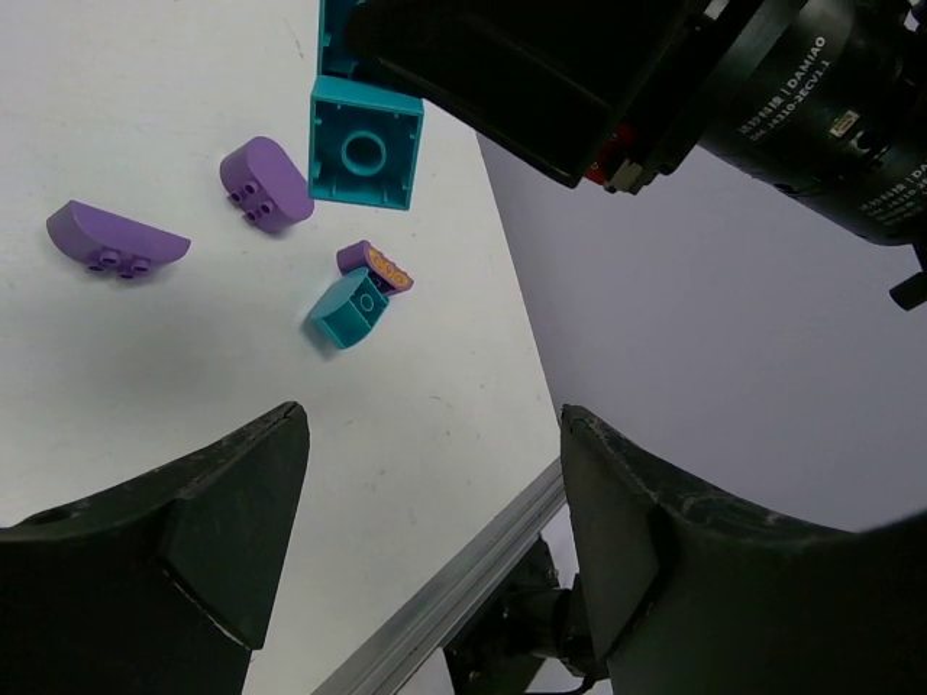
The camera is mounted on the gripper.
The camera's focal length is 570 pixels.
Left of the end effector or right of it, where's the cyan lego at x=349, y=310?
left
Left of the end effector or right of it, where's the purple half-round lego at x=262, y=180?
left
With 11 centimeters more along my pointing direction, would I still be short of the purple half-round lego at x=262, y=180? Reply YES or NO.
YES.
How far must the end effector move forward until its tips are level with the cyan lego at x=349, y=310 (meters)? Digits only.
0.205
